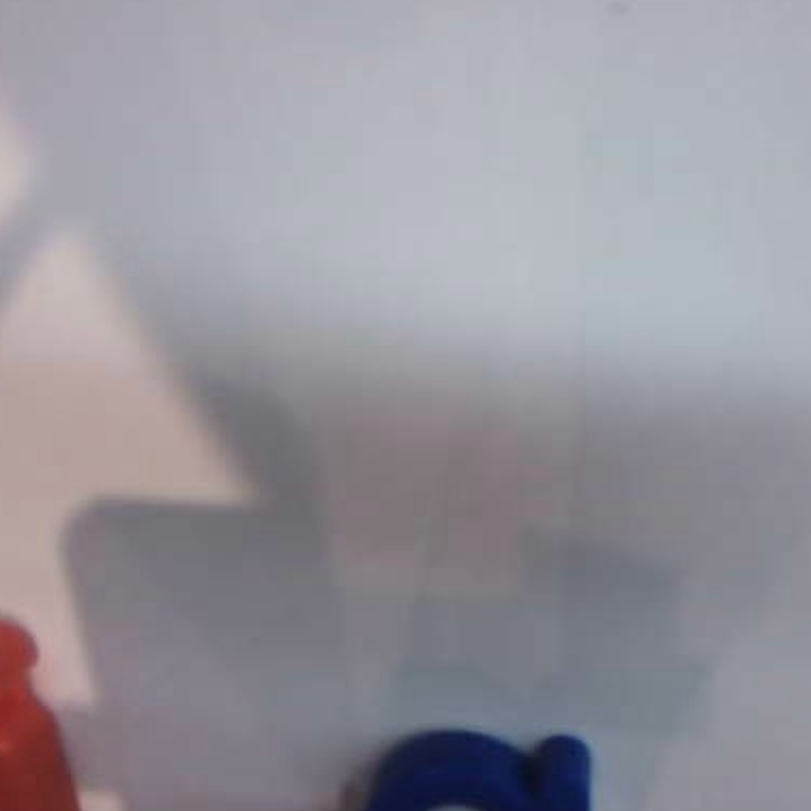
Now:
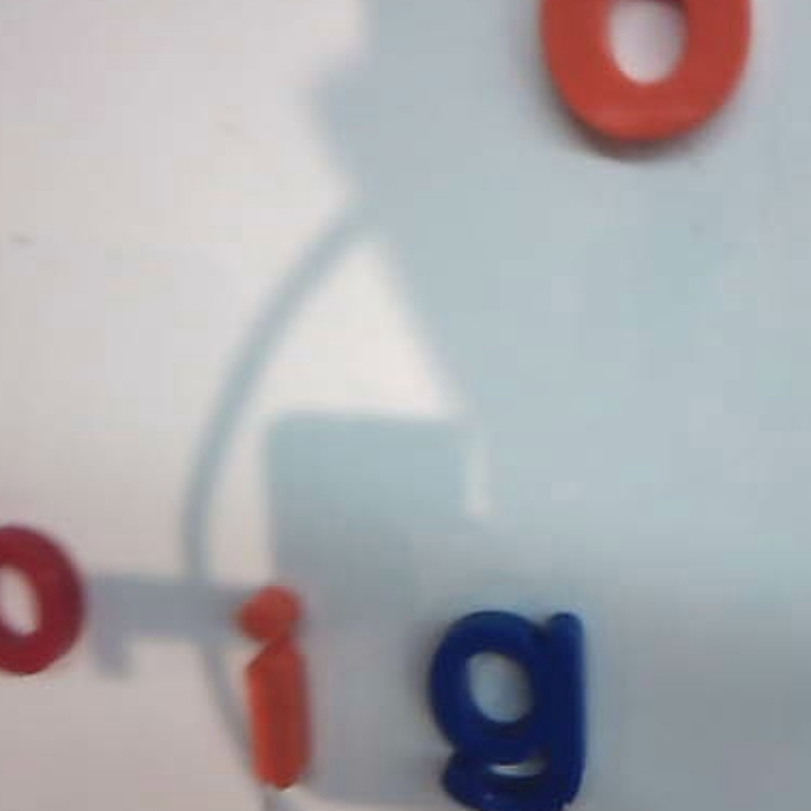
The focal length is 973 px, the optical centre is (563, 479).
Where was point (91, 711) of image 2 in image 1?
out of view
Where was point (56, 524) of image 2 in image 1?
out of view
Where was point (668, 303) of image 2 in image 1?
[567, 171]
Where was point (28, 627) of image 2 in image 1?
out of view
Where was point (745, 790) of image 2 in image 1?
out of view
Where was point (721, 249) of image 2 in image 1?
[656, 70]
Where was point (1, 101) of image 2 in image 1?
out of view
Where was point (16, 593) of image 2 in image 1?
out of view
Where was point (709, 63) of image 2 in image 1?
out of view
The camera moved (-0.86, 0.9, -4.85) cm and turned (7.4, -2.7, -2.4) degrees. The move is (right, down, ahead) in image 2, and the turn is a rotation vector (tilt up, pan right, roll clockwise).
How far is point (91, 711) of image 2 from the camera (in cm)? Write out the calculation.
Match in image 1: out of view, so can't triangulate
Depth ≈ 15.5 cm
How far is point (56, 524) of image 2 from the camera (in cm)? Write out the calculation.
Match in image 1: out of view, so can't triangulate
Depth ≈ 14.5 cm
